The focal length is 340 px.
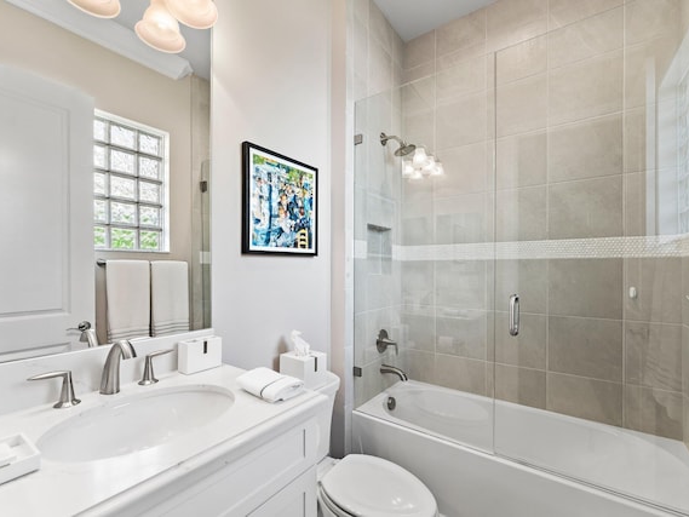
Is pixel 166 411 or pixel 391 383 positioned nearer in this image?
pixel 166 411

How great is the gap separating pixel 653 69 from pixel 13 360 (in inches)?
106

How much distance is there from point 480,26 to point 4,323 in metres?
2.88

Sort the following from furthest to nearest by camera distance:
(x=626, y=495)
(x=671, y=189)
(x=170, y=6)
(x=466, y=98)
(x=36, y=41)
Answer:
(x=466, y=98) > (x=671, y=189) > (x=626, y=495) > (x=170, y=6) > (x=36, y=41)

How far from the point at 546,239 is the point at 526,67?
1.04 m

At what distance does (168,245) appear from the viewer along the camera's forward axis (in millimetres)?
1127

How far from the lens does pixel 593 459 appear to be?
163cm

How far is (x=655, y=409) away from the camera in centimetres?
162

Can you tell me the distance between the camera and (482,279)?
204cm

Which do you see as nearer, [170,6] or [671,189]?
[170,6]

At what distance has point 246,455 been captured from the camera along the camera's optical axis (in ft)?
2.39

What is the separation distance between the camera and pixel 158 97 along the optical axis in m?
1.10

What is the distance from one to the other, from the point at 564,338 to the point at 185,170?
2.07m

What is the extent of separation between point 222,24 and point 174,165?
2.02ft

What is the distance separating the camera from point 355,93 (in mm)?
2011

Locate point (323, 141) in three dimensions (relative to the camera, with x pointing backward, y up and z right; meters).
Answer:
(-1.90, 0.66, -0.12)

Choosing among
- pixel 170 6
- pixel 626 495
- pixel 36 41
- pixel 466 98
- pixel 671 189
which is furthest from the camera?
pixel 466 98

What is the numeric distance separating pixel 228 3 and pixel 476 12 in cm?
179

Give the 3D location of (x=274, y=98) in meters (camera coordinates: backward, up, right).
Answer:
(-1.56, 0.74, -0.33)

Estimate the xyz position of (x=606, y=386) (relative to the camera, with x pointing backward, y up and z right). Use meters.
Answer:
(-1.79, -0.66, 1.34)

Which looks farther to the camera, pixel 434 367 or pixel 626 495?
pixel 434 367

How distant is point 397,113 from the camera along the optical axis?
7.21 feet

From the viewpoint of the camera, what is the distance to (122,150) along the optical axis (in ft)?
3.24
